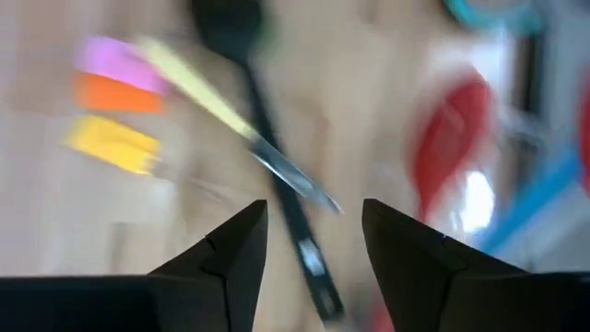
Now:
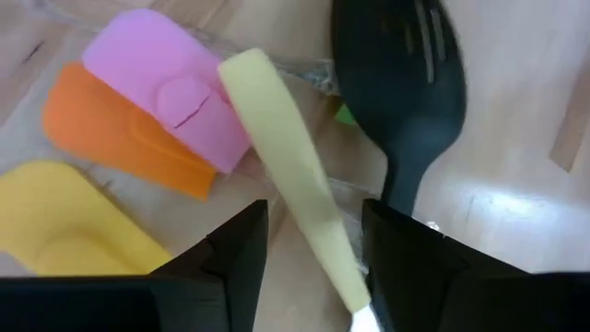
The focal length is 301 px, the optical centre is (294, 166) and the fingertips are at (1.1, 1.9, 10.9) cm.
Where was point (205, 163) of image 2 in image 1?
[152, 94]
